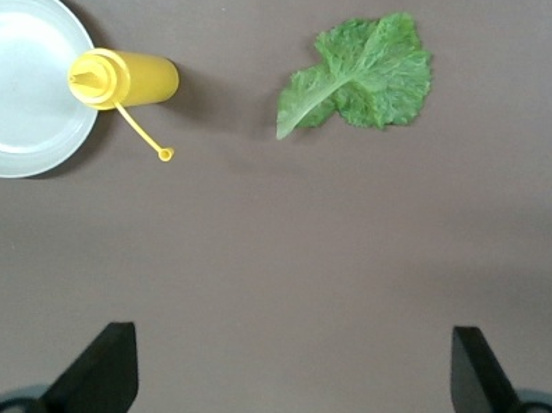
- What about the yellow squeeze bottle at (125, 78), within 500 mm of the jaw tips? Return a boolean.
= True
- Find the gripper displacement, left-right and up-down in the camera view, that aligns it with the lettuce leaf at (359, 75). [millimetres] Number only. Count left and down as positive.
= -39, -82
